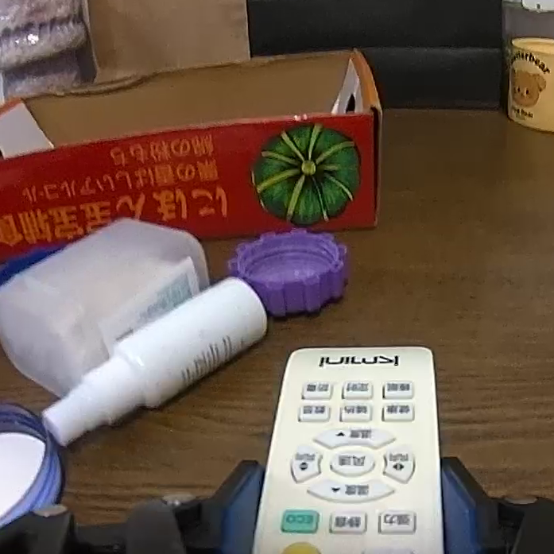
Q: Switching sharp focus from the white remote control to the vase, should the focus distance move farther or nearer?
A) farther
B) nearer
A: A) farther
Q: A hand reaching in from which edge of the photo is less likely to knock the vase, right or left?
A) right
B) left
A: A) right
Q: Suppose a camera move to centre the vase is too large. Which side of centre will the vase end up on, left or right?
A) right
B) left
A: A) right
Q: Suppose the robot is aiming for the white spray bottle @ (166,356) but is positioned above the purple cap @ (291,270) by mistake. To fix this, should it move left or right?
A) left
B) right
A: A) left
